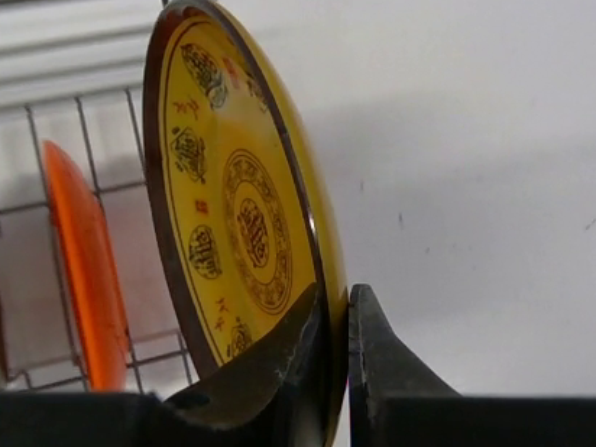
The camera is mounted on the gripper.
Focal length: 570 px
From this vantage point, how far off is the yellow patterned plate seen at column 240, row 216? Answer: 20.9 centimeters
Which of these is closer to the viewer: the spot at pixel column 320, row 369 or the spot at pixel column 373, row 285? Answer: The spot at pixel column 320, row 369
